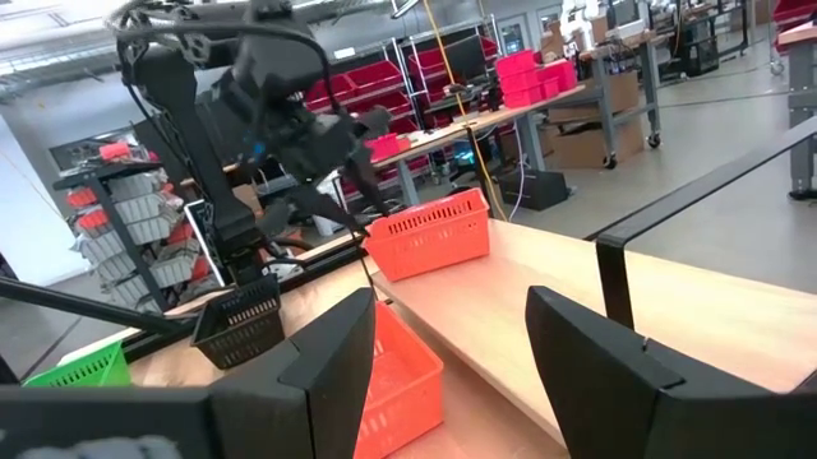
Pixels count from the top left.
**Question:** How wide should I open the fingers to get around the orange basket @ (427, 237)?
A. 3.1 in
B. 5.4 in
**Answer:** A

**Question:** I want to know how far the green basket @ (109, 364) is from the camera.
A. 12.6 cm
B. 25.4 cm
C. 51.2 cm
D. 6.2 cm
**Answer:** C

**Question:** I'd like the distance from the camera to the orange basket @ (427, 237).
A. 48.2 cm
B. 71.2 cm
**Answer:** A

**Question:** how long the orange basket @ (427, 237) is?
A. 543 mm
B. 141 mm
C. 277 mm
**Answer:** B

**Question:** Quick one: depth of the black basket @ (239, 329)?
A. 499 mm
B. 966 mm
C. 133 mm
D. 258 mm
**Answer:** A

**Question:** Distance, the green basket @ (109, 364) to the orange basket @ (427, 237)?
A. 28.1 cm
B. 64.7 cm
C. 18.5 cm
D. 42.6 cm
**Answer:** D

